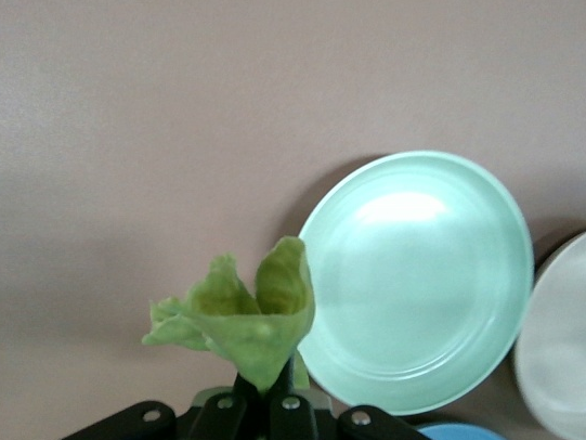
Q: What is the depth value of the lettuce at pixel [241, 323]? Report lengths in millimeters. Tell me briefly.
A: Seen from the camera, the lettuce at pixel [241, 323] lies at a depth of 123 mm.
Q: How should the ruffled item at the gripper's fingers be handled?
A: Gently, with a light grip.
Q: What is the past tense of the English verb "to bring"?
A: The past tense of "to bring" is "brought".
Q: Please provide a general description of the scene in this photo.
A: A black gripper is at the bottom of the view, with a green, ruffled, leaf-like item at its fingers. To the right are a mint green plate, part of a white round dish and the edge of a blue round object. They rest against a plain, beige-grey surface.
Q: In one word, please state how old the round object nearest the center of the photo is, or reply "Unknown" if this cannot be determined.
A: Unknown
